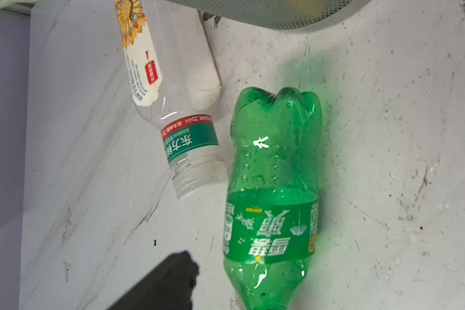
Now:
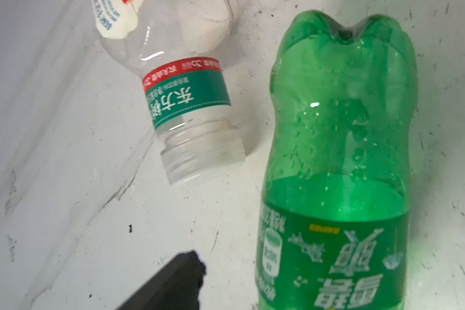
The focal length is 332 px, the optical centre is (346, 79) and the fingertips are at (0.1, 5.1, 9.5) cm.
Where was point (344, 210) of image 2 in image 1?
[267, 200]
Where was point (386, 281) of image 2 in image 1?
[293, 241]
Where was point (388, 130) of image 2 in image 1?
[295, 154]
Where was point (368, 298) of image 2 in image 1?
[281, 251]
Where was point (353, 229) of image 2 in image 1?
[270, 209]
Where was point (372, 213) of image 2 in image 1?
[283, 201]
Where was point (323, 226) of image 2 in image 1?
[253, 208]
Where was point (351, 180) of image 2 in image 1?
[271, 183]
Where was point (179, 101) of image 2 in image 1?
[183, 144]
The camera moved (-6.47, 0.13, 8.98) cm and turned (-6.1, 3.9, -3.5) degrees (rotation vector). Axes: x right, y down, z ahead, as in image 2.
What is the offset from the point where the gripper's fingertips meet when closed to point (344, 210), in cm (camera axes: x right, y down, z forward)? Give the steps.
In image 1: (267, 200)
Lens distortion: small
Without the rotation = (267, 200) rotated by (6.1, -3.9, 3.5) degrees = (239, 158)
Disparity in x = 239 - 344 = -105 px
Pixels from centre = 239 - 346 = -107 px
Depth = (focal length * move right - pixels from centre * move ahead) / disparity = (332 * (-6.47) - (-107) * 8.98) / (-105) = (-2148.04 - (-960.86)) / (-105) = -1187.18 / (-105) = 11.3 cm
Right of the camera ~ -0.1 cm
Down from the camera ~ 4.1 cm
From the fingertips = (right, down, depth) - fingertips = (-0.1, 4.1, 11.3) - (0.1, 5.1, 9.5) = (-0.2, -1.0, 1.8) cm
Would closing now pinch that exact spot? no
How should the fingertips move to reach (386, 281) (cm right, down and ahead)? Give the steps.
In image 1: (293, 241)
Lens distortion: small
Without the rotation = (293, 241) rotated by (6.1, -3.9, 3.5) degrees = (264, 197)
Disparity in x = 264 - 386 = -122 px
Pixels from centre = 264 - 346 = -82 px
Depth = (focal length * move right - pixels from centre * move ahead) / disparity = (332 * (-6.47) - (-82) * 8.98) / (-122) = (-2148.04 - (-736.36)) / (-122) = -1411.68 / (-122) = 11.6 cm
Right of the camera ~ 1.4 cm
Down from the camera ~ 6.6 cm
From the fingertips = (right, down, depth) - fingertips = (1.4, 6.6, 11.6) - (0.1, 5.1, 9.5) = (1.3, 1.5, 2.1) cm
Would closing now pinch that exact spot? no
